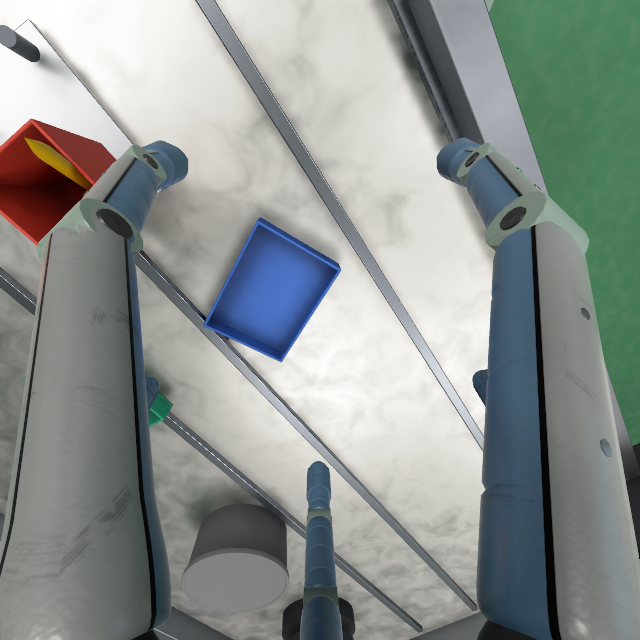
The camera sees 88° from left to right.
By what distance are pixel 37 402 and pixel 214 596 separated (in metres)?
0.763

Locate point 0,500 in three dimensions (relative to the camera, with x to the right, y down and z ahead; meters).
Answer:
(-0.578, 0.327, 0.591)

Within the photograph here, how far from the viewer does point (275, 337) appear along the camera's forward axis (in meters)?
0.480

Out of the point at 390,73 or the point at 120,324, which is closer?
the point at 120,324

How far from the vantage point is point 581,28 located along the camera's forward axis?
39.38 inches

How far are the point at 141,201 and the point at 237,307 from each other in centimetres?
37.9

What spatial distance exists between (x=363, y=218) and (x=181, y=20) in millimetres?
275

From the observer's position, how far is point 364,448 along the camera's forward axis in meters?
0.593

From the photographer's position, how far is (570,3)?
3.192 ft

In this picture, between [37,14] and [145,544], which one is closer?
[145,544]

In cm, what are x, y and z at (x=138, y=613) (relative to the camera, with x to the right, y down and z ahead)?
(-1.8, 2.9, 3.2)

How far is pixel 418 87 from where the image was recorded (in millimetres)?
364

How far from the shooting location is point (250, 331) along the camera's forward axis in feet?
1.553

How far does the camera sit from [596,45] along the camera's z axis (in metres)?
1.021

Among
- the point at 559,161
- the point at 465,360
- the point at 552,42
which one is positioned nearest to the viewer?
the point at 465,360

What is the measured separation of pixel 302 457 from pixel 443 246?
0.429 metres

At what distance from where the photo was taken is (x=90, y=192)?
74mm

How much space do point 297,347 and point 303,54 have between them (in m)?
0.356

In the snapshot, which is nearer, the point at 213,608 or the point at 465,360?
the point at 465,360

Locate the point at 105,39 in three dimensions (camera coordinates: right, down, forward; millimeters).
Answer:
(-217, -283, 330)

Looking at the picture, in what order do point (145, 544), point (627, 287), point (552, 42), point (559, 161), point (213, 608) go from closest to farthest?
point (145, 544) < point (213, 608) < point (552, 42) < point (559, 161) < point (627, 287)

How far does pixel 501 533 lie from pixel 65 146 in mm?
330

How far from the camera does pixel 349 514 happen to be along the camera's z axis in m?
0.669
